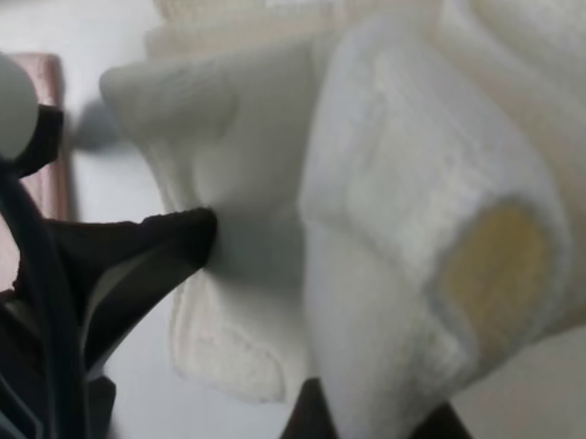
Depth-wise, of point (48, 126) and point (246, 62), the nearer is point (246, 62).
Relative to the camera, point (103, 7) sits at a depth of 27.1 centimeters.
Point (209, 321) is at a depth of 27.5 centimeters.
The camera is separated from point (97, 209) by 30.0 centimeters.
